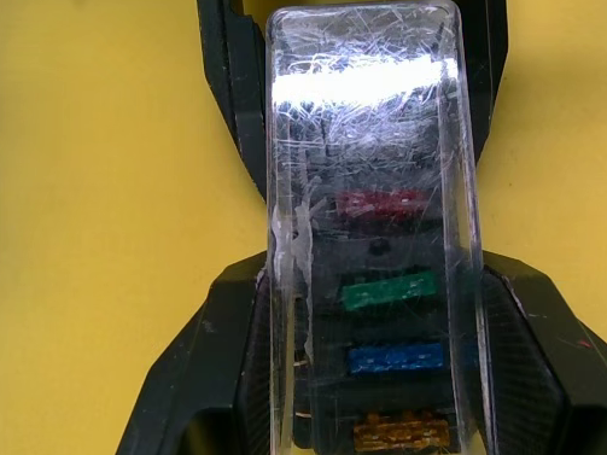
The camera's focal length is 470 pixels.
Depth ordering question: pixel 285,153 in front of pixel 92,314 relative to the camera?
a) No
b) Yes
b
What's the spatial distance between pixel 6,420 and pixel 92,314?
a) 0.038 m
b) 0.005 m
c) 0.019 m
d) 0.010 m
a
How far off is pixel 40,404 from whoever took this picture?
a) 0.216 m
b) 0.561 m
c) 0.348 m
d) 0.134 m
d
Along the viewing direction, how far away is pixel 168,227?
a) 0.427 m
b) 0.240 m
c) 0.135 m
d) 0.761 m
c
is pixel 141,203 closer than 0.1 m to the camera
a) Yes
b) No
b
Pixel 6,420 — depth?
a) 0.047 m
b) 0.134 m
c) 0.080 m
b
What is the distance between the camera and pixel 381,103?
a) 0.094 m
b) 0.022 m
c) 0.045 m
a
